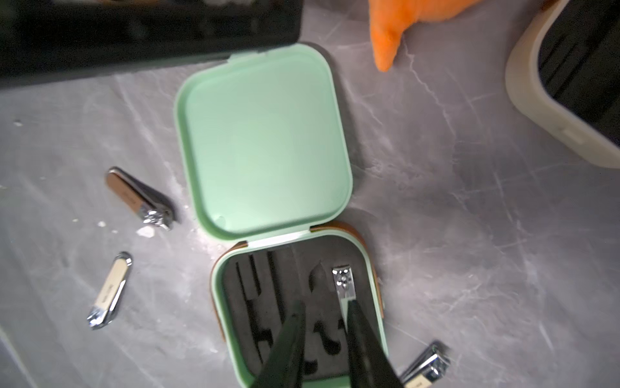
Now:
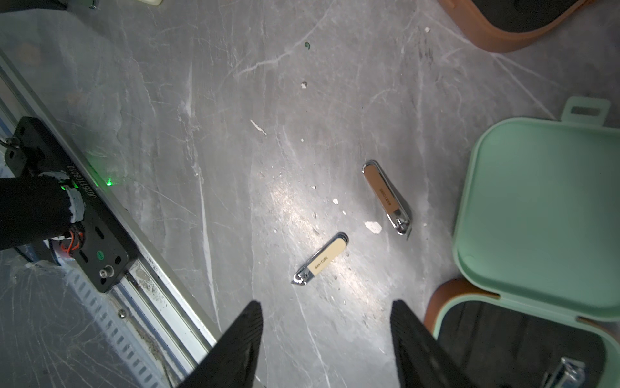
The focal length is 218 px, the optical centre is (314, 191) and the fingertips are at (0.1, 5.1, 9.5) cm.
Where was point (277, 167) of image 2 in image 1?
[33, 217]
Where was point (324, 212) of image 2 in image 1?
[97, 240]
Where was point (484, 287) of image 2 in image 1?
[237, 241]
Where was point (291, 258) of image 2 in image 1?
[90, 304]
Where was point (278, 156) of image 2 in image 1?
[28, 205]
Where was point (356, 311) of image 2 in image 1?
[174, 324]
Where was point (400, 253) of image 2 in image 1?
[181, 245]
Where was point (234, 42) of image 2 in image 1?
out of view
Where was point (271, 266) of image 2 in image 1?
[76, 323]
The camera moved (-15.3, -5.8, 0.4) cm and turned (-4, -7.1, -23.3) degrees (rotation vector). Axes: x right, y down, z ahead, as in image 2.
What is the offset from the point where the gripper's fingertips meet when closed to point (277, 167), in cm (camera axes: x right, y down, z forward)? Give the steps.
Match in image 1: (33, 217)
Lens distortion: small
Corrected for the turn = (33, 217) rotated by (4, 7.1, 23.3) degrees = (106, 105)
Disparity in x = 106 - 277 = -171 px
Pixels from centre = 106 - 314 = -208 px
Depth = (focal length * move right - pixels from centre * move ahead) / disparity = (218 * (-15.3) - (-208) * 0.4) / (-171) = (-3335.4 - (-83.2)) / (-171) = -3252.2 / (-171) = 19.0 cm
Right of the camera: about -3.2 cm
Down from the camera: about -1.9 cm
From the fingertips = (right, down, depth) - fingertips = (-3.2, -1.9, 19.0) - (0.1, 5.1, 9.5) = (-3.3, -7.0, 9.5) cm
Between the fingers? no
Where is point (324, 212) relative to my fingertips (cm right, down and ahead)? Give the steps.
Match in image 1: (97, 240)
Lens distortion: small
Corrected for the turn = (97, 240) rotated by (4, 7.1, 23.3) degrees = (146, 145)
Disparity in x = 146 - 324 = -178 px
Pixels from centre = 146 - 314 = -168 px
Depth = (focal length * move right - pixels from centre * move ahead) / disparity = (218 * (-15.3) - (-168) * 0.4) / (-178) = (-3335.4 - (-67.2)) / (-178) = -3268.2 / (-178) = 18.4 cm
Right of the camera = (x - centre x) * depth / focal length = (324 - 314) * 18.4 / 218 = 0.8 cm
Down from the camera = (y - centre y) * depth / focal length = (212 - 191) * 18.4 / 218 = 1.8 cm
From the fingertips = (right, down, depth) - fingertips = (0.8, 1.8, 18.4) - (0.1, 5.1, 9.5) = (0.7, -3.3, 8.9) cm
Between the fingers? no
